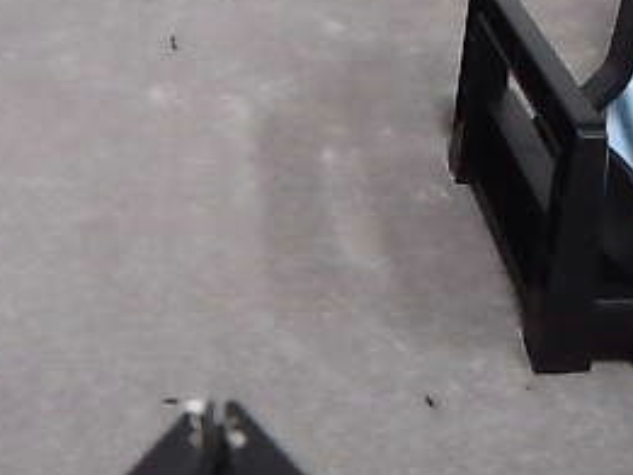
For this image, determine the depth of the surface at <403, 367>.
32.5 cm
For this image, determine the depth of the surface at <132, 352>.
32.4 cm
For this image, determine the depth of the surface at <617, 439>.
30.5 cm
For this image, determine the depth of the surface at <105, 255>.
36.5 cm
For this image, determine the depth of the surface at <76, 66>.
48.2 cm
For this image, determine the depth of the surface at <151, 13>.
53.4 cm
Estimate depth: the surface at <301, 238>.
37.7 cm
How distant is the surface at <76, 66> from the surface at <301, 238>?
16.5 cm
